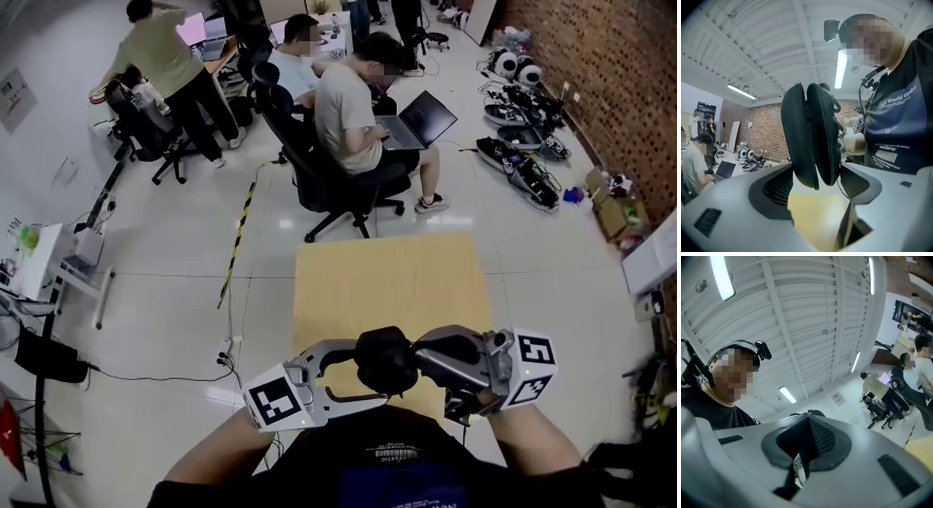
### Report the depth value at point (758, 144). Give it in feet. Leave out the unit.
10.4

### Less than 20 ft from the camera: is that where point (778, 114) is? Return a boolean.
True

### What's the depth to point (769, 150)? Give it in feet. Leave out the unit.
9.8

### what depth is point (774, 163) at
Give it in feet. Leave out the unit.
8.9

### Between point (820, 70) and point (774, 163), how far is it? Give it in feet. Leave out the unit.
12.0

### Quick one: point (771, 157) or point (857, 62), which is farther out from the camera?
point (771, 157)

